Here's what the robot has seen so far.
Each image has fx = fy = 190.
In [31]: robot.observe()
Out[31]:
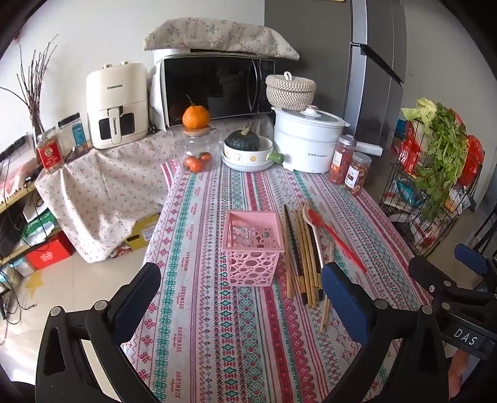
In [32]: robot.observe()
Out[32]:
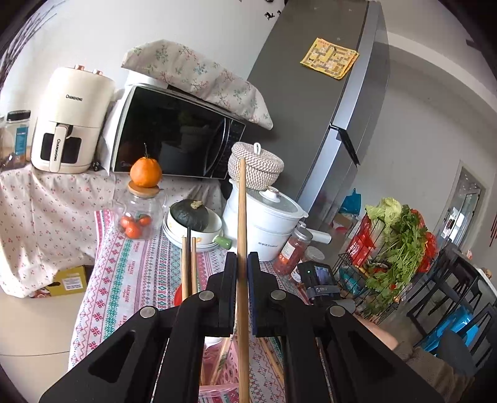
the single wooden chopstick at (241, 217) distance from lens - 14.6 cm.
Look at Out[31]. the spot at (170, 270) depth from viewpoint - 30.7 cm.
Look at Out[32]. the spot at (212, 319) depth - 7.1 cm.
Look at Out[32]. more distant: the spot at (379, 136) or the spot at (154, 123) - The spot at (379, 136).
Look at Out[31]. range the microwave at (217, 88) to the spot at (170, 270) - 61.5 cm.
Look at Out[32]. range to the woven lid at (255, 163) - 51.8 cm.
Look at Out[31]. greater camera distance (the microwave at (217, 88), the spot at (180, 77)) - The microwave at (217, 88).
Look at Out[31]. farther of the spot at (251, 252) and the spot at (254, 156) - The spot at (254, 156).
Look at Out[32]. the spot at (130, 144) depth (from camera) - 43.7 cm.
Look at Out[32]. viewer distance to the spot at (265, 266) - 56.3 cm.
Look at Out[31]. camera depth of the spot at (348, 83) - 56.3 cm.
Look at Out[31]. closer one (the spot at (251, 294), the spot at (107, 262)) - The spot at (251, 294).
